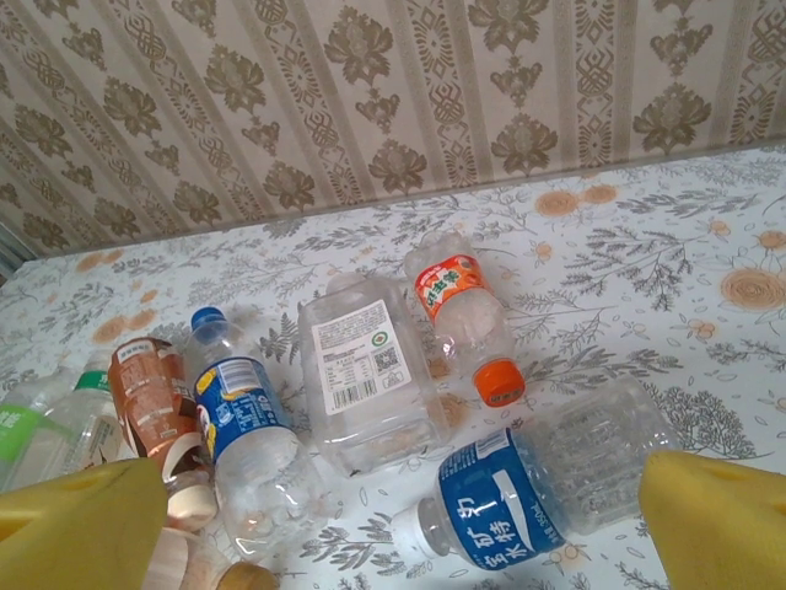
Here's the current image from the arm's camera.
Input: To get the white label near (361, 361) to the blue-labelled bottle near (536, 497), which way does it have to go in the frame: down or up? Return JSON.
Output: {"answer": "down"}
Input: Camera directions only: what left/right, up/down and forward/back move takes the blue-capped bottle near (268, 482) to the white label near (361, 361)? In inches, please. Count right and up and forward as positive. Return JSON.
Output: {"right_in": 2.1, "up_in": 2.6, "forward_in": 1.9}
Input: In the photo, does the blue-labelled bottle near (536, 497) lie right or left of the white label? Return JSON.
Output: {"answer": "right"}
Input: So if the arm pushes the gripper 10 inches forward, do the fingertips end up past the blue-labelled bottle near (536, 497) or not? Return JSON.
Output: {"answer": true}
